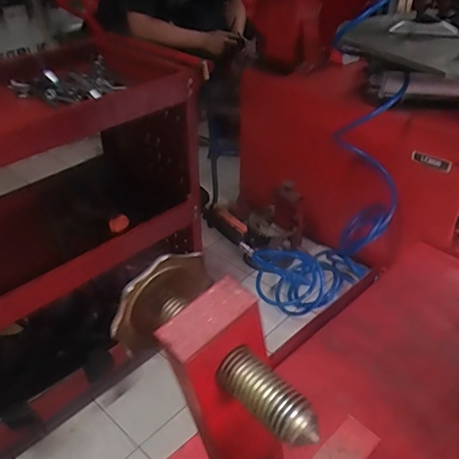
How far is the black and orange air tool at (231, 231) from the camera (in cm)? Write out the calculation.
Opposite edges: (204, 211), (254, 251)
Real size parallel to the image plane ≈ 17.1 cm
Size in the image = √((254 − 204)² + (251 − 211)²) = 64 px
Focal length ≈ 470 px
Distance from the camera = focal length × real size / size in the image = 470 × 17.1 / 64 = 125.6 cm
